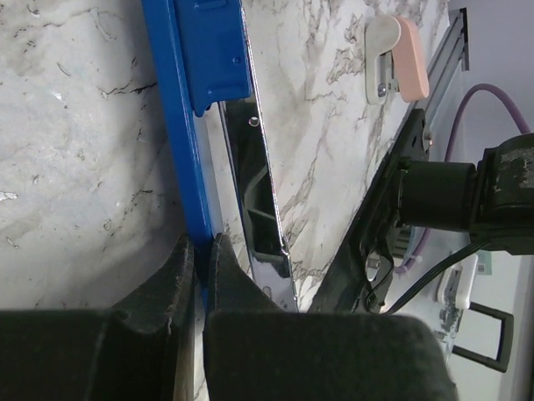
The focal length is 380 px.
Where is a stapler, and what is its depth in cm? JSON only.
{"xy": [395, 56], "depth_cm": 28.3}
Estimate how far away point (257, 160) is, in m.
0.136
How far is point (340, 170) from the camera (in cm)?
28.1
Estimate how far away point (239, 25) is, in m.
0.119
